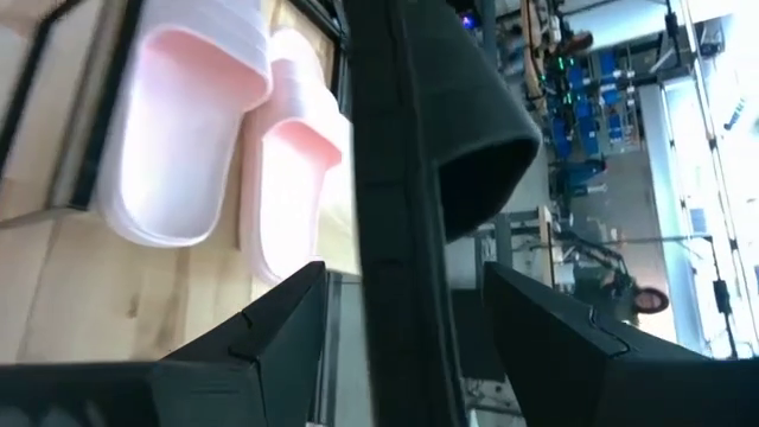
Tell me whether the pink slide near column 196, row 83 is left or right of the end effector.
left
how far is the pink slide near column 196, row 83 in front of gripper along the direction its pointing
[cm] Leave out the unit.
20
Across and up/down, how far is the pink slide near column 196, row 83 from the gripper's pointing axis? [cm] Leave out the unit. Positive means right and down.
(-14, -5)
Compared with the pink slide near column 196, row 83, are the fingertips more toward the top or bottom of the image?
bottom
